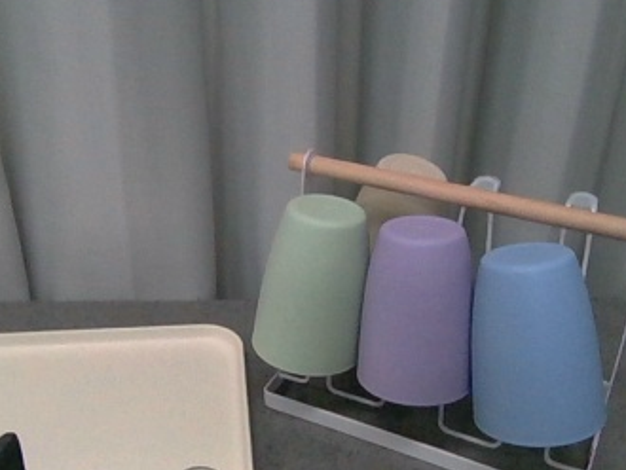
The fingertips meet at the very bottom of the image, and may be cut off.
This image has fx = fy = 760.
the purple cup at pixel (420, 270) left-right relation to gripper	right
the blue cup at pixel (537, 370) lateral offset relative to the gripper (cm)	right: 14.7
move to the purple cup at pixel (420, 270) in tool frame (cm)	right: 8.6, down: 14.6, forward: 31.4
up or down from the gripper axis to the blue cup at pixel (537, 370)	down
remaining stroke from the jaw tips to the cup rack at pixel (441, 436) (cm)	32.2
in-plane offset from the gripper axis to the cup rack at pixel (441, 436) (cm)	right: 11.6, down: 28.2
